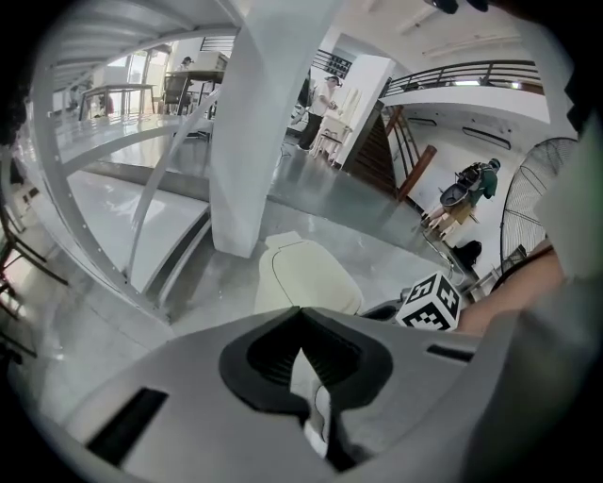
How far is point <355, 217> to point <323, 126>? Report lengths in cm.
204.1

Work out which of point <327, 191> and point <243, 176> is closer to the camera.
point <243, 176>

Please tell me the depth of point <398, 206> as seen from the camera. Report lengths in cm.
209.3

Would point <304, 139> be more than 500 cm from the camera in this shot?
No

Could you check which is nearer to the camera, point <187, 224> or point <355, 217>?
point <187, 224>

